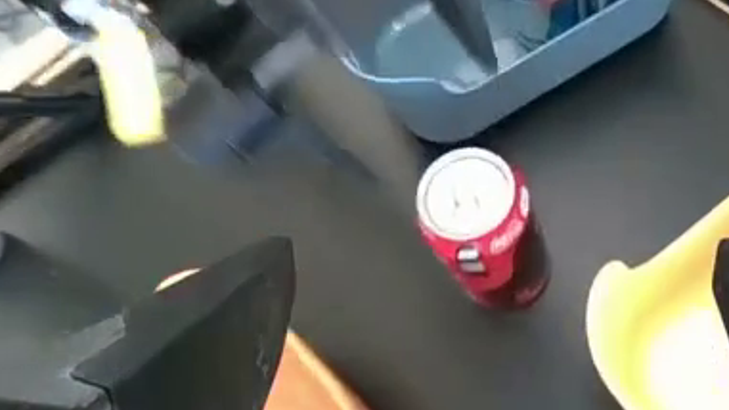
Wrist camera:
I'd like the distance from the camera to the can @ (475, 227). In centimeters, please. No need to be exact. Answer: approximately 33cm
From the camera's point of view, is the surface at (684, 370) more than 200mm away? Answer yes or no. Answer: yes
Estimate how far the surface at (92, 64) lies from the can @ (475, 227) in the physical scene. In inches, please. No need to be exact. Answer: approximately 20in
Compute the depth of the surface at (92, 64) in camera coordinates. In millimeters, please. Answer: approximately 666mm
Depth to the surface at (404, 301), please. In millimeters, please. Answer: approximately 456mm
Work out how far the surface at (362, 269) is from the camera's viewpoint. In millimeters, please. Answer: approximately 480mm
